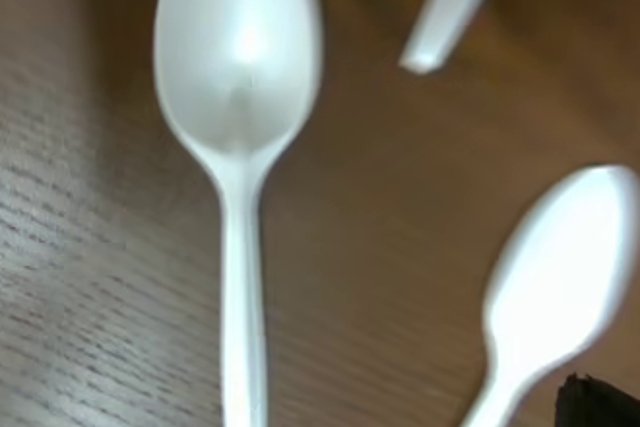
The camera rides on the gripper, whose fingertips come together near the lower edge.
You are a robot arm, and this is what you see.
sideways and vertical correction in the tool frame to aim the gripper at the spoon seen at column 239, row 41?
It's 0.3 cm left and 3.8 cm up.
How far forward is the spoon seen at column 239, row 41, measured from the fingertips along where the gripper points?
I'd say 7.8 cm.
